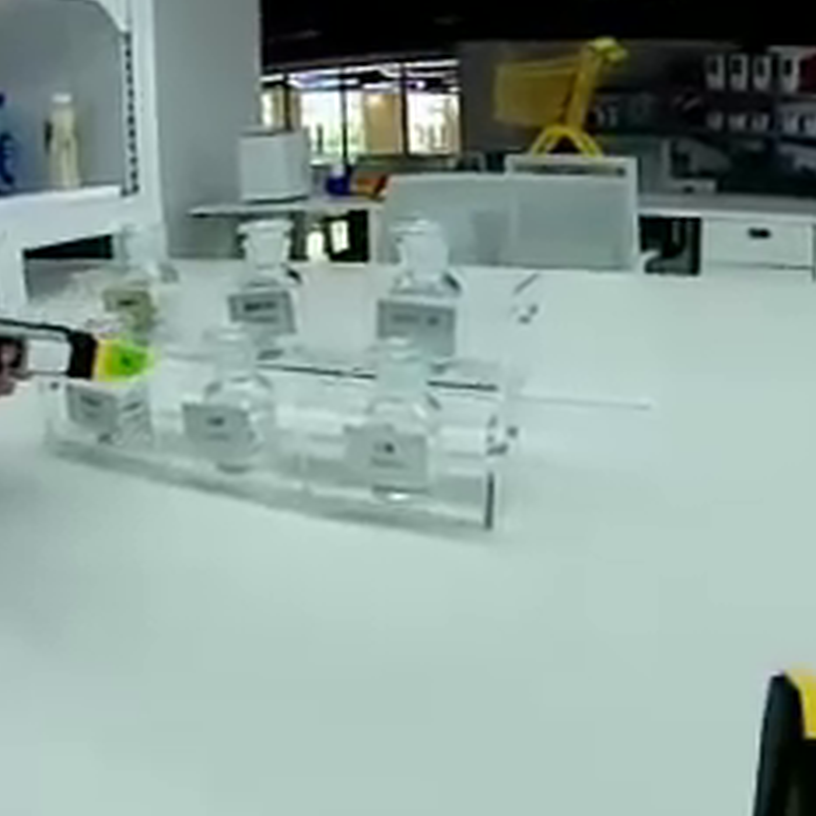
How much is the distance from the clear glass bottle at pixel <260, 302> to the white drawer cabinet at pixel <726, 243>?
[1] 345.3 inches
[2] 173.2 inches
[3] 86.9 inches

3

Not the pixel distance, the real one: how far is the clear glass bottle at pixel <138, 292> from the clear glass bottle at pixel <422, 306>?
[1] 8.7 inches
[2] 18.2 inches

1

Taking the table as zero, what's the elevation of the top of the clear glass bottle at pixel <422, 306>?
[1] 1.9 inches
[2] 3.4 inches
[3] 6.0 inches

3

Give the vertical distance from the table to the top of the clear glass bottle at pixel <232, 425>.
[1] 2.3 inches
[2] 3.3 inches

2

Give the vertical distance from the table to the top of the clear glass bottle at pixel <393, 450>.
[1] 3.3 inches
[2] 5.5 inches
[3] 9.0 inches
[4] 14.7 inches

1

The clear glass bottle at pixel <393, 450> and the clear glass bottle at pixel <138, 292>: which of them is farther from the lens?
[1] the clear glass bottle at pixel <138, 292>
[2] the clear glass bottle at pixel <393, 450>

1

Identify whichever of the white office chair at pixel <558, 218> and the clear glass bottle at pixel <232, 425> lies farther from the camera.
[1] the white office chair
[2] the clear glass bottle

1

